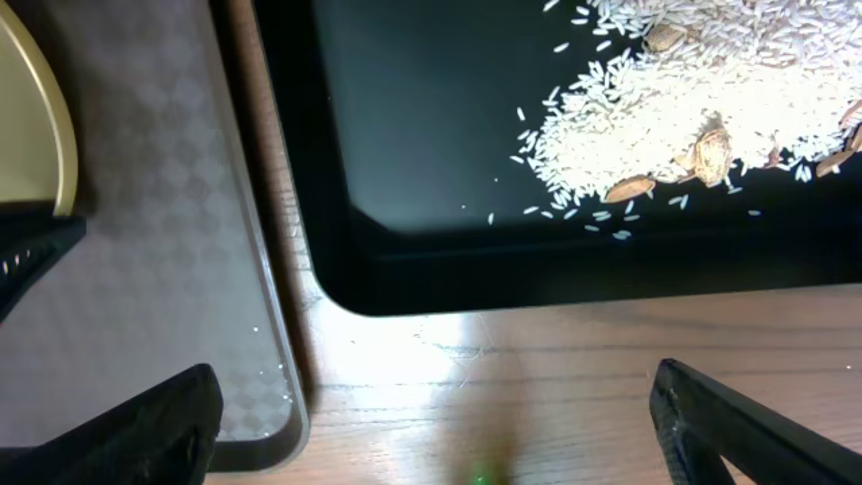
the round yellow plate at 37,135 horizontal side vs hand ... Left
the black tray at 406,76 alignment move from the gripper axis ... Left: 1.0 centimeters, up: 5.7 centimeters
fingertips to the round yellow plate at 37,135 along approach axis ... 13.4 centimeters
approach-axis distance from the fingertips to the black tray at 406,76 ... 13.0 centimeters
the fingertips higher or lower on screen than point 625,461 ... Higher
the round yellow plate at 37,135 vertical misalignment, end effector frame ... Up: 3.1 centimeters
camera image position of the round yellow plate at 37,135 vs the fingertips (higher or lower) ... Higher
